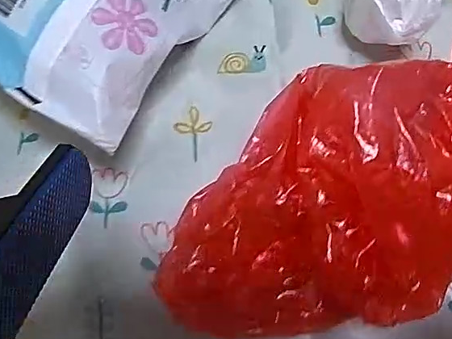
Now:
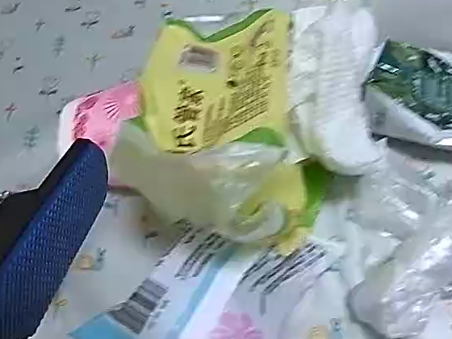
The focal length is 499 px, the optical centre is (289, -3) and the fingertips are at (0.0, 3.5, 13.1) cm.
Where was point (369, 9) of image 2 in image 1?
out of view
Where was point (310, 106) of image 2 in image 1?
out of view
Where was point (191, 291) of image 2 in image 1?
out of view
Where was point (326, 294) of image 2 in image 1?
[249, 14]
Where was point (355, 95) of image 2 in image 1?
out of view
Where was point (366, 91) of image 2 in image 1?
out of view
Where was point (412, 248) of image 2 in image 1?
out of view
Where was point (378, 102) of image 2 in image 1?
out of view
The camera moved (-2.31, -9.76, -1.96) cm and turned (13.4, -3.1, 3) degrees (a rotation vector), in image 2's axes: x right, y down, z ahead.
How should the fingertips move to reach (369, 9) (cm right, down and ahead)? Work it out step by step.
In image 1: out of view, so can't triangulate
Depth by eye ≈ 32.6 cm
Right of the camera = (x − centre x) × depth / focal length = (369 − 289) × 32.6 / 499 = 5.2 cm
Down from the camera = (y − centre y) × depth / focal length = (9 − (-3)) × 32.6 / 499 = 0.8 cm
Offset = (right, down, depth) − fingertips = (5.2, 0.8, 32.6) − (0.0, 3.5, 13.1) = (5.2, -2.7, 19.5) cm
Is that point where the fingertips would close? no
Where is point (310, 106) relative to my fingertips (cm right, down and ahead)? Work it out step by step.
In image 1: out of view, so can't triangulate
Depth by eye ≈ 24.8 cm
Right of the camera = (x − centre x) × depth / focal length = (310 − 289) × 24.8 / 499 = 1.0 cm
Down from the camera = (y − centre y) × depth / focal length = (106 − (-3)) × 24.8 / 499 = 5.4 cm
Offset = (right, down, depth) − fingertips = (1.0, 5.4, 24.8) − (0.0, 3.5, 13.1) = (1.0, 1.9, 11.7) cm
Is that point where the fingertips would close? no
